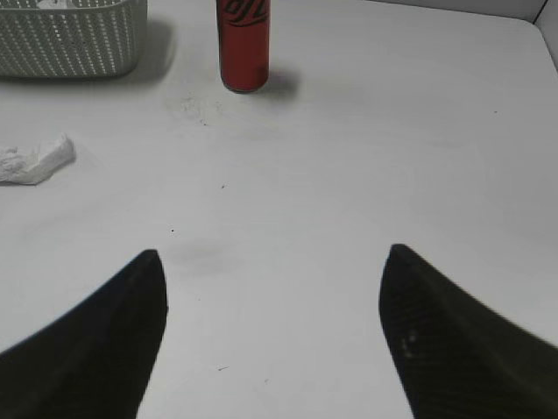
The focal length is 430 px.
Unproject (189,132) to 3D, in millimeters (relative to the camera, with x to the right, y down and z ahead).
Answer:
(-94, -81, 450)

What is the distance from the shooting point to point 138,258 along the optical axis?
11.2cm

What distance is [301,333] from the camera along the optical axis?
332 millimetres

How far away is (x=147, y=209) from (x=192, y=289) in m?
0.092

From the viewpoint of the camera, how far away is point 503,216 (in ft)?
1.345

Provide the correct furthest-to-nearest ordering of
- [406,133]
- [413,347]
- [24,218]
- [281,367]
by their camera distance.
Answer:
[406,133]
[24,218]
[281,367]
[413,347]

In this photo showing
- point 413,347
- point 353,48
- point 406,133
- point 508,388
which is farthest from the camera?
point 353,48

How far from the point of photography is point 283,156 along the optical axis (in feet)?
1.442

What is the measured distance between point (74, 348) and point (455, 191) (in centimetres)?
41.1

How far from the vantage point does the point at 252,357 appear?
320mm

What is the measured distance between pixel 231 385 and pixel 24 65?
1.282 ft

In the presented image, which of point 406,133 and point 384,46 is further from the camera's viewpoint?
point 384,46

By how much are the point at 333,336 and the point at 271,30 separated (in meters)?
0.416

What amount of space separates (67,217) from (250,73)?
24.0cm

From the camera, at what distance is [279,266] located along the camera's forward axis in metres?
0.365

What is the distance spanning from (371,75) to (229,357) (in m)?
0.374

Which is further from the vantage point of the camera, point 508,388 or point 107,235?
point 107,235

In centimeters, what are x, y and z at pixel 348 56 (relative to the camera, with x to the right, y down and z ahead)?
(8.9, -19.6, 54.7)

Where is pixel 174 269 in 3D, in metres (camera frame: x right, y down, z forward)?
(-0.086, 0.049, 0.358)

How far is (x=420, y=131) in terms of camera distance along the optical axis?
0.474 metres

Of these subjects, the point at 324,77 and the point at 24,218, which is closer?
the point at 24,218

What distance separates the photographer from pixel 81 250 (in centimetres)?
36.3

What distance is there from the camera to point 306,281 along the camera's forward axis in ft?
1.174
